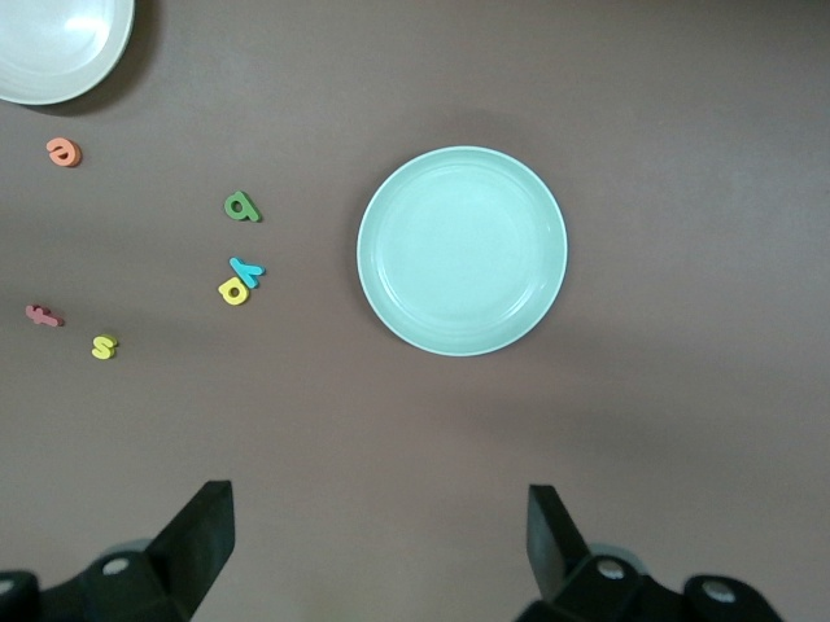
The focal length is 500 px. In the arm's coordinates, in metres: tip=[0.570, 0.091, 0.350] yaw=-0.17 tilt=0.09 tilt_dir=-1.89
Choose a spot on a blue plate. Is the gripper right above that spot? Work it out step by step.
Blue plate: pixel (462, 240)
Spot straight below the gripper: (408, 303)
Gap right in the image ≈ 0.053 m
Gap up in the image ≈ 0.062 m
Image right, in the arm's axes = (cos(yaw), sin(yaw)) = (cos(-0.17), sin(-0.17)) = (0.986, -0.169)
Image up, in the arm's axes = (-sin(yaw), cos(yaw)) = (0.169, 0.986)
Move = gap right × image right + gap up × image up = 0.053 × (0.986, -0.169) + 0.062 × (0.169, 0.986) = (0.063, 0.052) m
New position = tip + move = (0.570, 0.091) + (0.063, 0.052) = (0.633, 0.143) m
Length of the move = √(0.063² + 0.052²) = 0.082 m
Lined up (within 0.02 m)? 0.082 ≥ 0.02, so no
